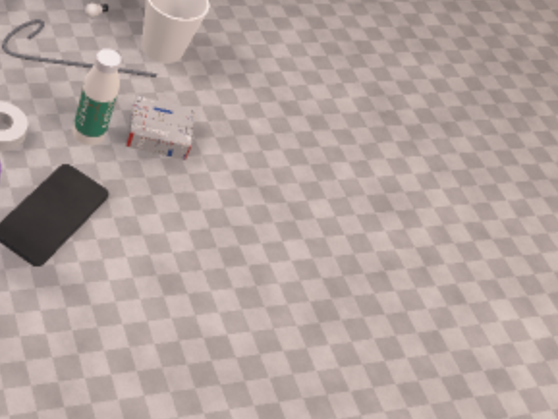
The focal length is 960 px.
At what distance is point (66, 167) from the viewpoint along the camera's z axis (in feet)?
3.872

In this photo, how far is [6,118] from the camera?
1194 millimetres

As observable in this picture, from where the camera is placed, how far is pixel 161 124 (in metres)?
1.252

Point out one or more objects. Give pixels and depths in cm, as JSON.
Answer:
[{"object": "phone", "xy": [51, 215], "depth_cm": 112.6}]

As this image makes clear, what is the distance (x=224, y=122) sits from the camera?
52.54 inches

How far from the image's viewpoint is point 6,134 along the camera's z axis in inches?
45.92
